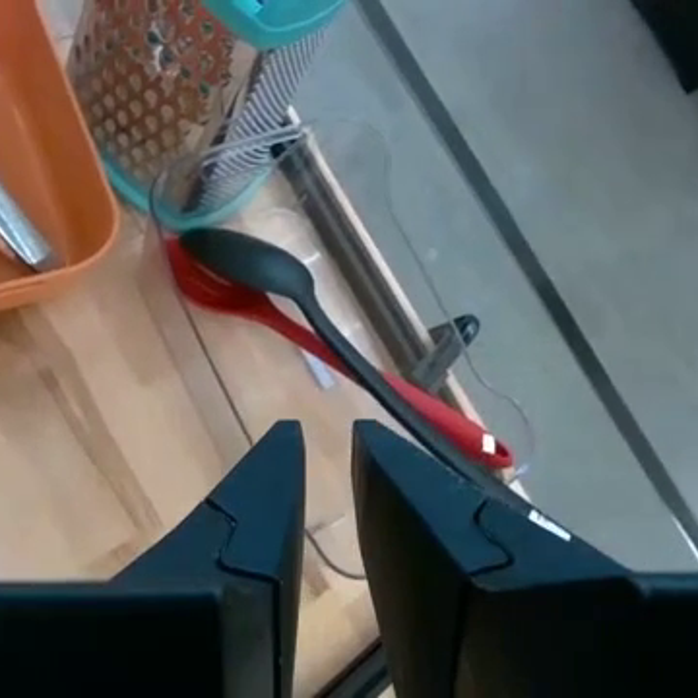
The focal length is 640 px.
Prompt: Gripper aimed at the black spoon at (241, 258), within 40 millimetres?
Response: No

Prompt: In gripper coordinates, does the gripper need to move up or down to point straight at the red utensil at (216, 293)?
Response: Down

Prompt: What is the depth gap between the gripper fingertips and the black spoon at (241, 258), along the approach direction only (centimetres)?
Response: 30.2 centimetres

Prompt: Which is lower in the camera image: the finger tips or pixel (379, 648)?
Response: Pixel (379, 648)

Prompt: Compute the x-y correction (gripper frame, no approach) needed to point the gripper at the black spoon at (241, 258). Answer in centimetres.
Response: Left by 3.7 centimetres; down by 3.4 centimetres

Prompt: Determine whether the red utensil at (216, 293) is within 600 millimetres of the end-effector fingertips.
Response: Yes

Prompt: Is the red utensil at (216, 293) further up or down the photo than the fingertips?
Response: Up

